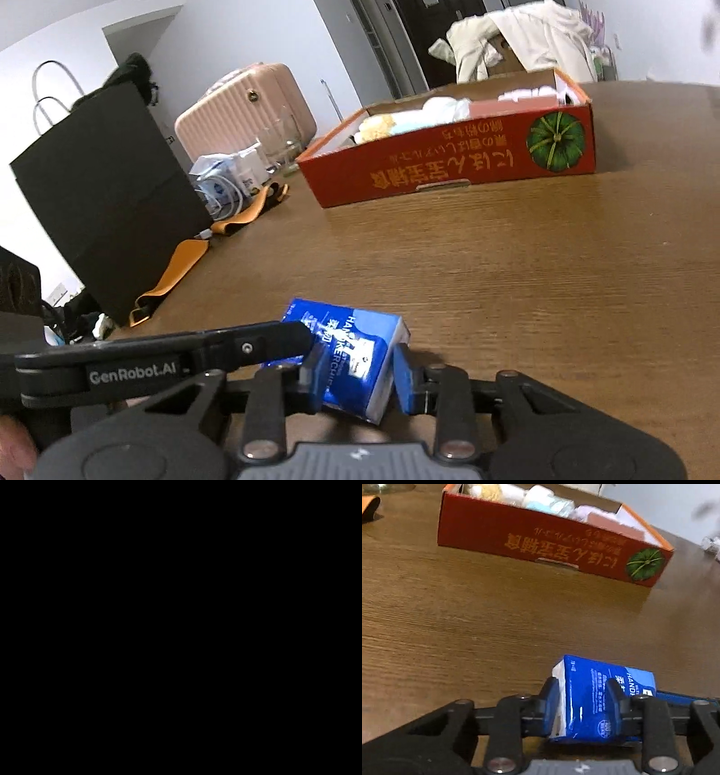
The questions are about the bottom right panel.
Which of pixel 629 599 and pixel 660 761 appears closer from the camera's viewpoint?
pixel 660 761

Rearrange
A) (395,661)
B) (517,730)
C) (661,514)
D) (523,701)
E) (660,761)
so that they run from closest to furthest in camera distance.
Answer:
(660,761) → (517,730) → (523,701) → (395,661) → (661,514)

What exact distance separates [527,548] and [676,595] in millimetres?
259

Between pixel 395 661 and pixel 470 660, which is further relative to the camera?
pixel 470 660

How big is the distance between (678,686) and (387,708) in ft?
0.85

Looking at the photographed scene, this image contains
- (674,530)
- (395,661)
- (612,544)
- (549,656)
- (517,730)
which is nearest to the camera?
(517,730)

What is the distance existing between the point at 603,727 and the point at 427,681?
12.3 centimetres

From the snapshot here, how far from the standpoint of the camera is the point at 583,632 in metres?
0.28

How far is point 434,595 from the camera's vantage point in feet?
0.83

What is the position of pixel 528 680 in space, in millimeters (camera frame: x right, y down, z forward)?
(-10, 39, 213)

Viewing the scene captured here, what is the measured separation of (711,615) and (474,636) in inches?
15.43

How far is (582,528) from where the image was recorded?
0.33 metres

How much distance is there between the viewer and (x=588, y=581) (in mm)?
360

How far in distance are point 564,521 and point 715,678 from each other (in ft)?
0.87

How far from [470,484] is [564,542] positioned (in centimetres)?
20.7

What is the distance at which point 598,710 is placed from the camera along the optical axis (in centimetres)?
15.0

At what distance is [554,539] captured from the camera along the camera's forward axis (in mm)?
335

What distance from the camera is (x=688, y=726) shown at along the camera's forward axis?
88mm

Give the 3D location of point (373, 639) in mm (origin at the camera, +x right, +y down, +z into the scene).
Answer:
(-136, 10, 194)

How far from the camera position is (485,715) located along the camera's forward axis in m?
0.10

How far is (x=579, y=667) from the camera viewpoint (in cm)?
16.5

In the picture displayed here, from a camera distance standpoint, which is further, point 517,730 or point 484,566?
point 484,566

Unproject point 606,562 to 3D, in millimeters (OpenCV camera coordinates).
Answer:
(89, -93, 367)
